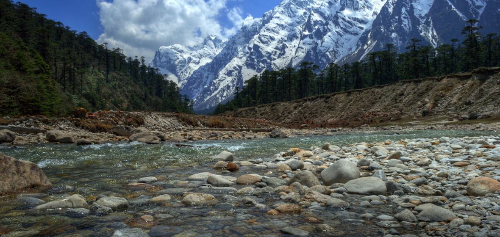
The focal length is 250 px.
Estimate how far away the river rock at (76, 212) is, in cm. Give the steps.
Edges: (65, 213), (90, 212)
Actual size: about 39.4 cm
Apparent size = sqrt((90 - 65)^2 + (213 - 212)^2) = 25 px
Distance from the camera = focal length * actual size / apparent size = 250 * 39.4 / 25 = 394.0 cm
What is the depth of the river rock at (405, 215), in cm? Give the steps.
Edges: (394, 216), (417, 219)
Actual size: about 34.6 cm
Apparent size = sqrt((417 - 394)^2 + (219 - 216)^2) = 23 px
Distance from the camera = focal length * actual size / apparent size = 250 * 34.6 / 23 = 376.1 cm
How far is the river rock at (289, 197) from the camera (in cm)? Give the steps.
Edges: (280, 196), (300, 198)
Actual size: about 39.2 cm
Apparent size = sqrt((300 - 280)^2 + (198 - 196)^2) = 20 px
Distance from the camera = focal length * actual size / apparent size = 250 * 39.2 / 20 = 490.0 cm
